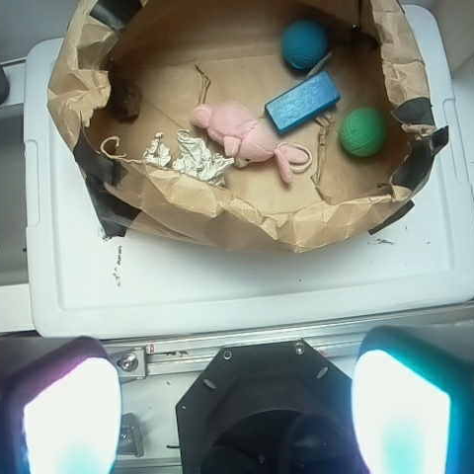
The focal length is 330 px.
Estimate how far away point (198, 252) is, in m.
0.320
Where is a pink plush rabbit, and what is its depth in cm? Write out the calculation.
Position in the image: (239, 133)
Endpoints: (200, 105), (292, 174)
Apparent size = sqrt((292 - 200)^2 + (174 - 105)^2) = 115 px
Physical size: about 10.8 cm
Distance = focal length * physical size / apparent size = 330 * 10.8 / 115 = 31.0 cm
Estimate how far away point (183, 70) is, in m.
0.315
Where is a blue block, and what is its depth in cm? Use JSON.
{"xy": [302, 102], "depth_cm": 29.4}
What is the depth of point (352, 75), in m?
0.302
